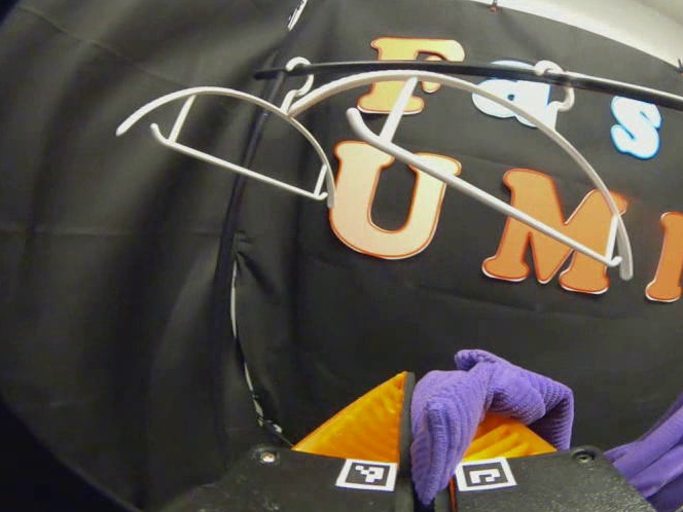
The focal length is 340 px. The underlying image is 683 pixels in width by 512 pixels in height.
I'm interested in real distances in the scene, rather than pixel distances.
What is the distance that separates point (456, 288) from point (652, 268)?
55.6 centimetres

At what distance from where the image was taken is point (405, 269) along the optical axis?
0.775 meters

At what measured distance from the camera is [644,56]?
536 millimetres

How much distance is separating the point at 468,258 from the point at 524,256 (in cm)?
13.3

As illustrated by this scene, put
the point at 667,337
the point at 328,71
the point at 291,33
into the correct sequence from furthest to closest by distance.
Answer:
the point at 291,33, the point at 667,337, the point at 328,71

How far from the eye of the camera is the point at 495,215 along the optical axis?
70.0cm

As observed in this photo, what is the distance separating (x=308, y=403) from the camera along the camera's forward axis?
36.02 inches

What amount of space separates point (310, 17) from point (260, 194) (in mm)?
702

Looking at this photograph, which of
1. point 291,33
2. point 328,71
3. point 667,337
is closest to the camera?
point 328,71

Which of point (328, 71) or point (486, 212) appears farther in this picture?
point (486, 212)

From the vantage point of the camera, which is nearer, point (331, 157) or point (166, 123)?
point (166, 123)

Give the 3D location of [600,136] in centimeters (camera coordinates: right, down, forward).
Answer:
(65.6, -34.6, 60.0)

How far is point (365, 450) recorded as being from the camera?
0.087 m

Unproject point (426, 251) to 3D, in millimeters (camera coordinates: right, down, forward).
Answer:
(199, -11, 758)

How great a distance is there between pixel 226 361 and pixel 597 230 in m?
1.107

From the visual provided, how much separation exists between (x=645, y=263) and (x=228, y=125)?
3.909ft

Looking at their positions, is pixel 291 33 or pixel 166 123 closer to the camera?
pixel 166 123

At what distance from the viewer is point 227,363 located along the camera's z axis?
943 mm

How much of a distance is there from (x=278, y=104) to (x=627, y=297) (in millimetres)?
920

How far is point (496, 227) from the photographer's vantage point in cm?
70.2

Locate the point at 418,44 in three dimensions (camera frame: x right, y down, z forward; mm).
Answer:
(178, -673, 729)

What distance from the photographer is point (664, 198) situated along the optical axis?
21.66 inches

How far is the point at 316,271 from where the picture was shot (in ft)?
2.794
